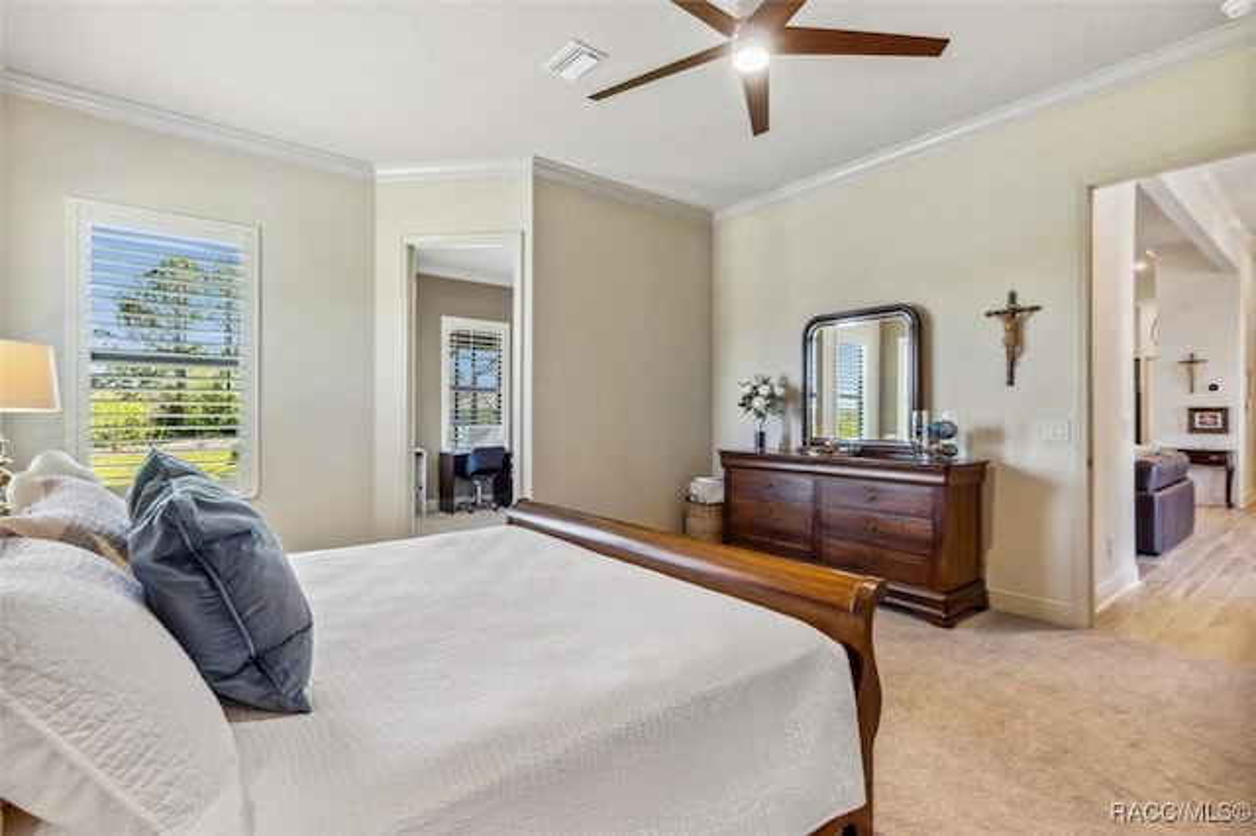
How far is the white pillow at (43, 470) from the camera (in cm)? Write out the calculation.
Endpoints: (6, 507), (95, 474)
Real size ~ 26.4 cm
Apparent size = sqrt((95 - 6)**2 + (507 - 474)**2) = 95 px
Focal length ~ 610 px
Depth = focal length * real size / apparent size = 610 * 26.4 / 95 = 169.5 cm
